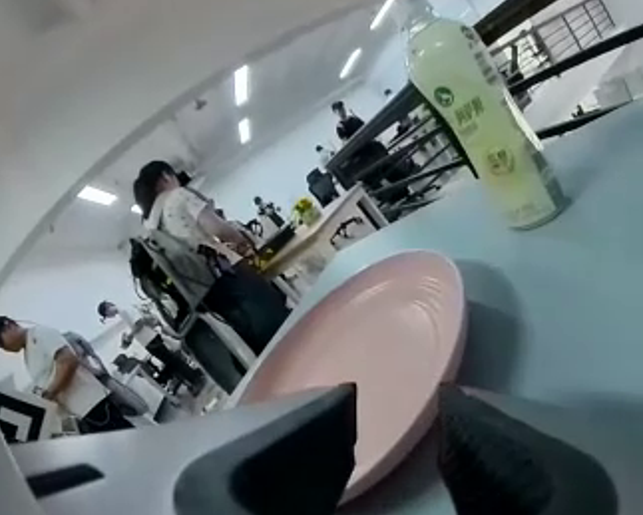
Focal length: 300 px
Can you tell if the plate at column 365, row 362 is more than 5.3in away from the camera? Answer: yes
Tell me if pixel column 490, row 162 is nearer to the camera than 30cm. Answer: yes
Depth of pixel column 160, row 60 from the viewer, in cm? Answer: 190.1cm from the camera.
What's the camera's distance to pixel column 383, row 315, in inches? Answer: Looks like 10.9in.
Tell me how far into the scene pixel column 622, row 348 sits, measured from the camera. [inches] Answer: Approximately 3.6in.
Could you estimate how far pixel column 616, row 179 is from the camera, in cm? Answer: Around 16.2cm.
